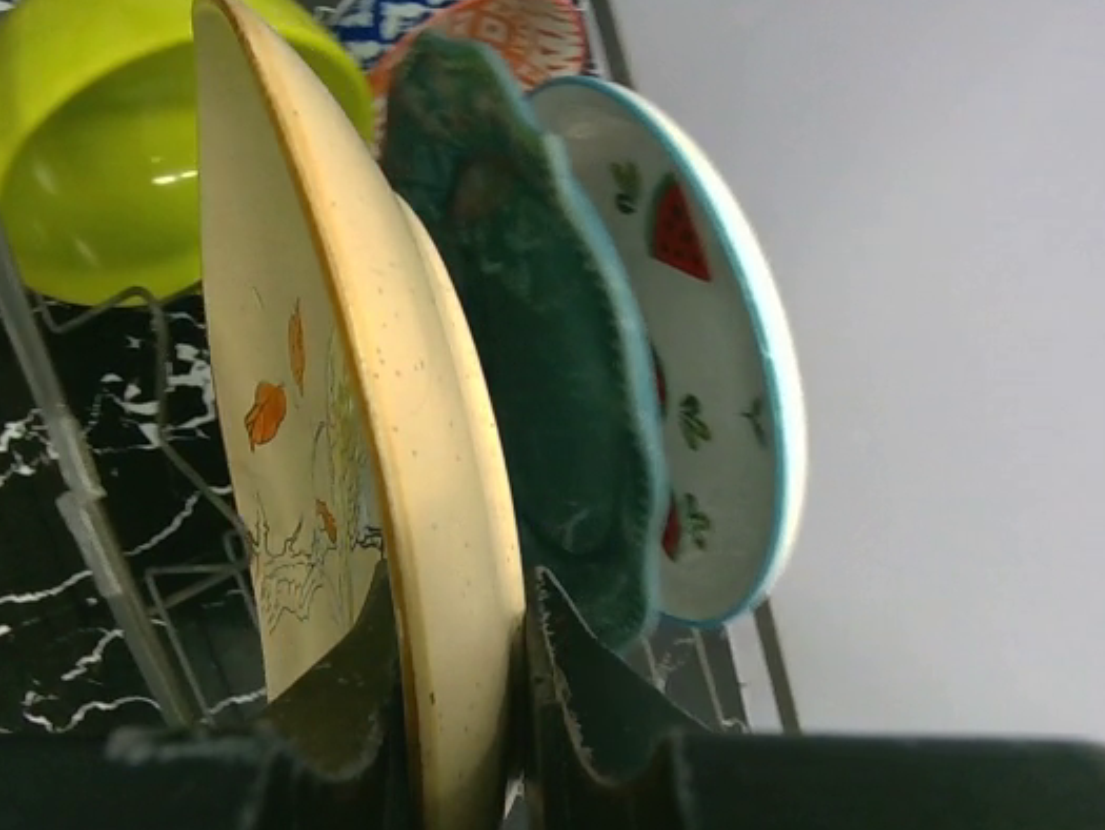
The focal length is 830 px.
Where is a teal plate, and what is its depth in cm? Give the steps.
Position in the image: (487, 180)
Edges: (438, 36), (650, 627)
Size in the image = sqrt((650 - 438)**2 + (627 - 36)**2) = 628 px
Physical size ~ 16.6 cm
Distance from the camera = focal length * physical size / size in the image = 830 * 16.6 / 628 = 21.9 cm
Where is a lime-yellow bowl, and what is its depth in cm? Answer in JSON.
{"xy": [85, 167], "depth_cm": 23.7}
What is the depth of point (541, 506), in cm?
29.0
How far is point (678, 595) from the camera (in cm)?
32.4
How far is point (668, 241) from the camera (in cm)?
26.3
